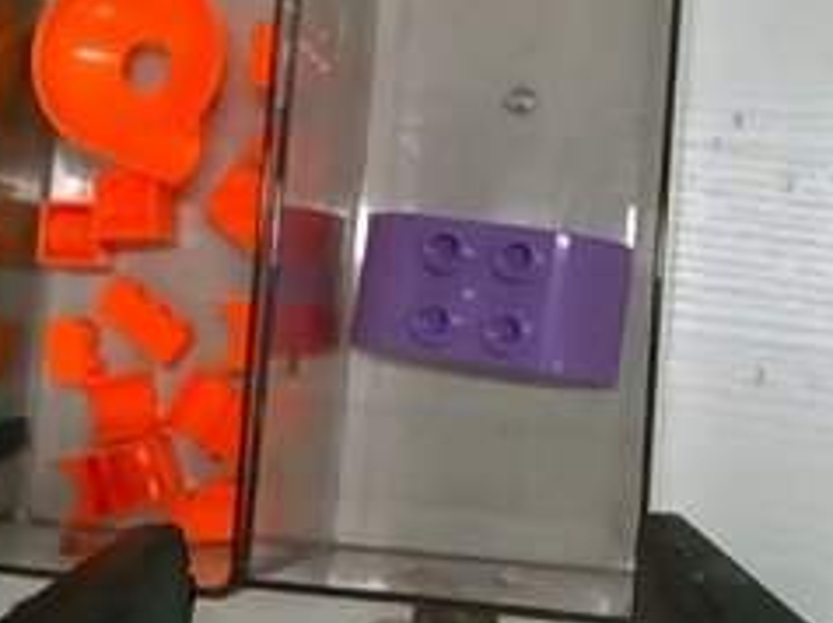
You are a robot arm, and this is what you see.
**Question:** If the small orange brick seen at <68, 222> were knocked directly away from the purple brick seen at <463, 292>, would it slide toward the right or left edge of the picture?
**Answer:** Left.

**Question:** If the small orange brick seen at <68, 222> were stacked directly on top of the purple brick seen at <463, 292>, which way would the small orange brick seen at <68, 222> have to shift sideways in the image: right or left?
**Answer:** Right.

